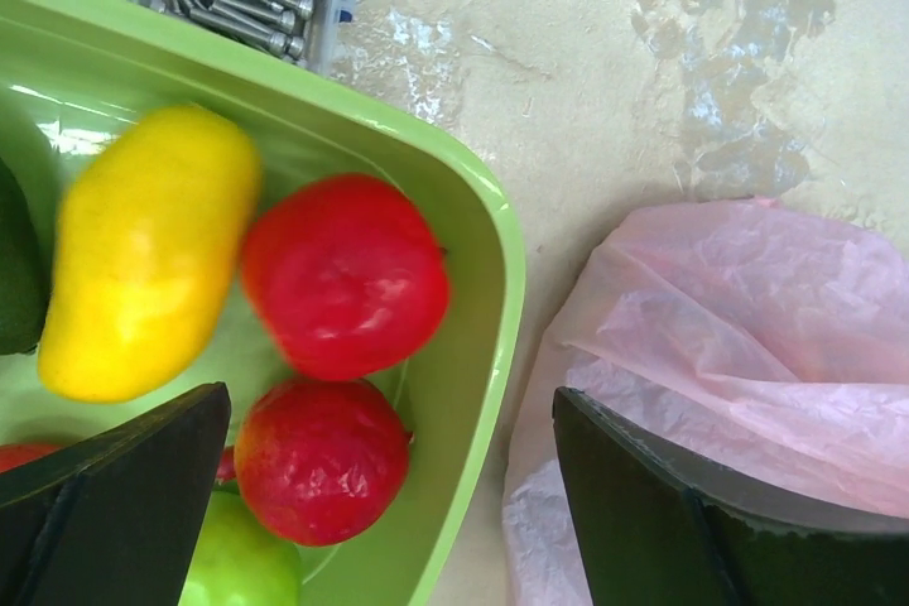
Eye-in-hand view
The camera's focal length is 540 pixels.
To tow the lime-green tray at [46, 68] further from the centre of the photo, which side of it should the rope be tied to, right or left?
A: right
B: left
B
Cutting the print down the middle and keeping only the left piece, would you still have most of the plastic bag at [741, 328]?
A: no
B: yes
A
